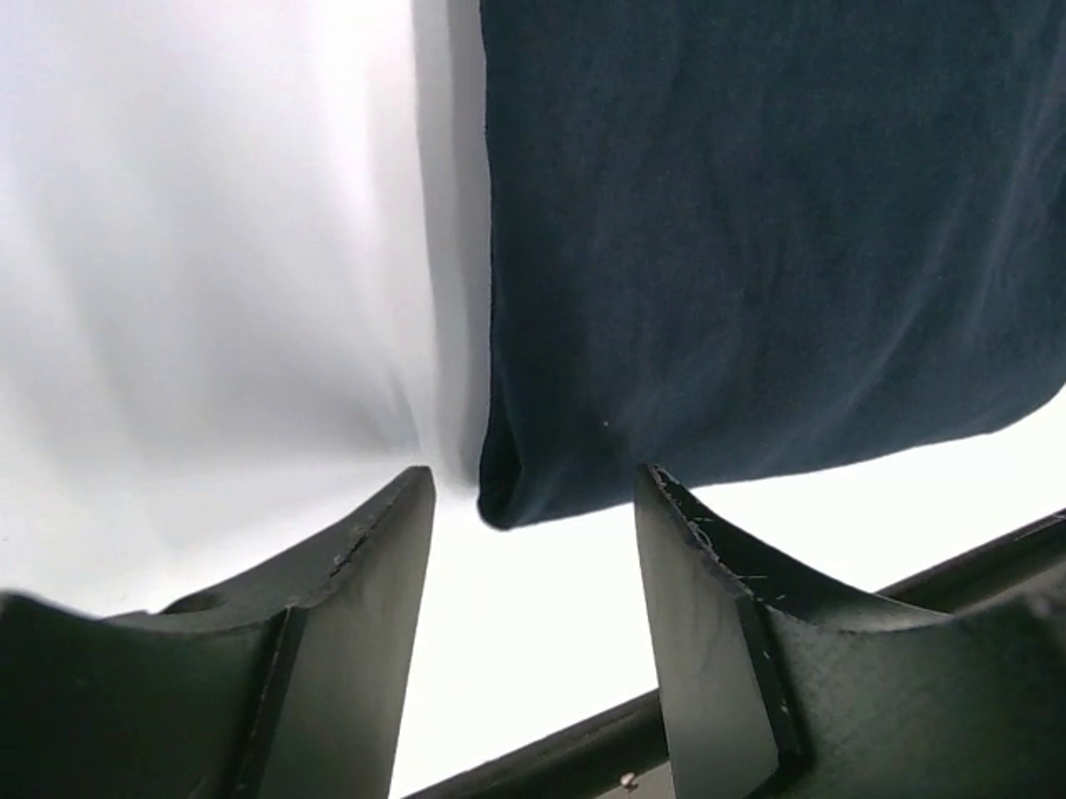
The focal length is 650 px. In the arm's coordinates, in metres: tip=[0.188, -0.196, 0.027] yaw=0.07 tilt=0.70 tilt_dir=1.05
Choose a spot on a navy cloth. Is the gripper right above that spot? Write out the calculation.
Navy cloth: pixel (778, 215)
Spot straight below the gripper: (521, 463)
Error right in the image ≈ 0.068 m
Error up in the image ≈ 0.055 m
Image right, in the arm's axes = (cos(yaw), sin(yaw)) = (cos(0.07), sin(0.07)) = (0.998, 0.070)
Image up, in the arm's axes = (-sin(yaw), cos(yaw)) = (-0.070, 0.998)
Move = error right × image right + error up × image up = 0.068 × (0.998, 0.070) + 0.055 × (-0.070, 0.998) = (0.064, 0.060) m
Target = tip + move = (0.188, -0.196) + (0.064, 0.060) = (0.252, -0.136) m
Distance to move = √(0.064² + 0.060²) = 0.088 m
Lined up (within 0.02 m)? 0.088 ≥ 0.02, so no
